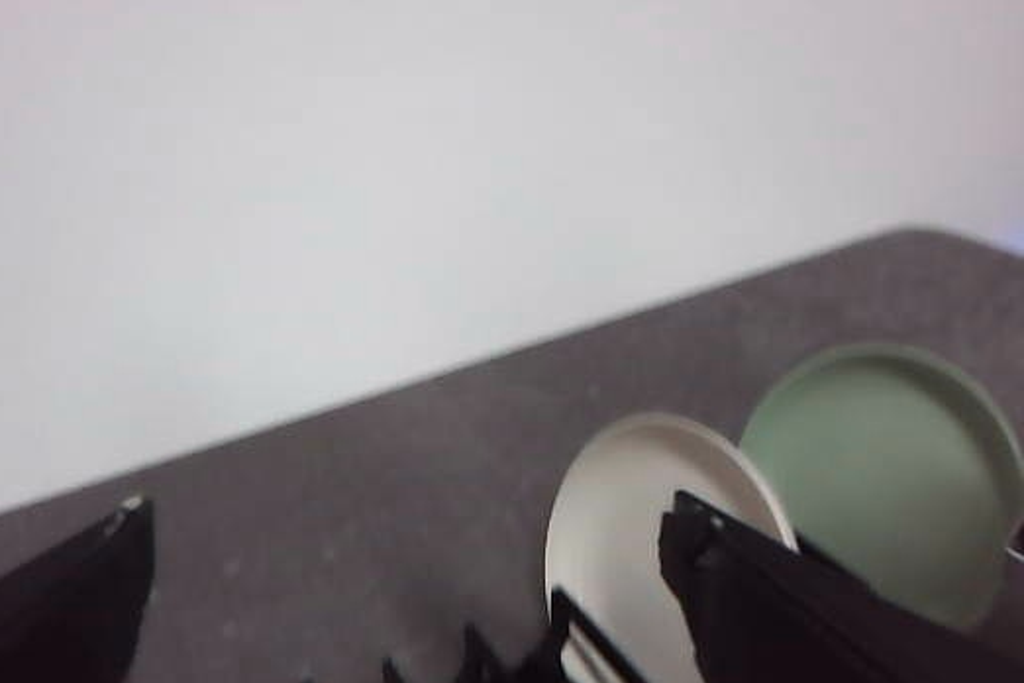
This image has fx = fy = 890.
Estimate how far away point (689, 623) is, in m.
0.09
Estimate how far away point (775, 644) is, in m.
0.08
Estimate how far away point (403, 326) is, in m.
0.94
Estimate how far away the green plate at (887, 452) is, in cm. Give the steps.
Physical size ~ 14.0 cm
Edges: (835, 556), (972, 379)
Size in the image = sqrt((972 - 835)**2 + (556 - 379)**2) = 224 px
Depth = focal length * physical size / size in the image = 890 * 14.0 / 224 = 55.6 cm
